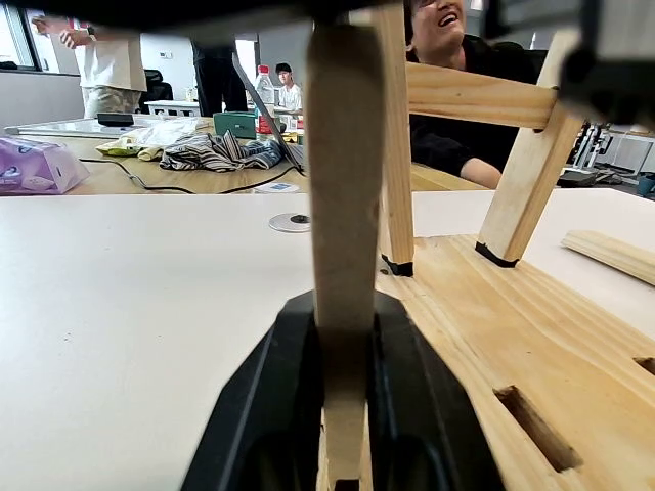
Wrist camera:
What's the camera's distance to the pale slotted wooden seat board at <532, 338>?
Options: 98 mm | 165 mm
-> 165 mm
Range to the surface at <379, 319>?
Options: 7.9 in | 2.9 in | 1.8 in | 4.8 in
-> 2.9 in
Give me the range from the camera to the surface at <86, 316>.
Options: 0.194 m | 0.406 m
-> 0.194 m
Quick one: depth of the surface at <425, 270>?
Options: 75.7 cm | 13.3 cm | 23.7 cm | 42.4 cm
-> 23.7 cm
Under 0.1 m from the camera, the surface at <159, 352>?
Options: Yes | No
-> No
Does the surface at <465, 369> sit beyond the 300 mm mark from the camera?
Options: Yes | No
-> No
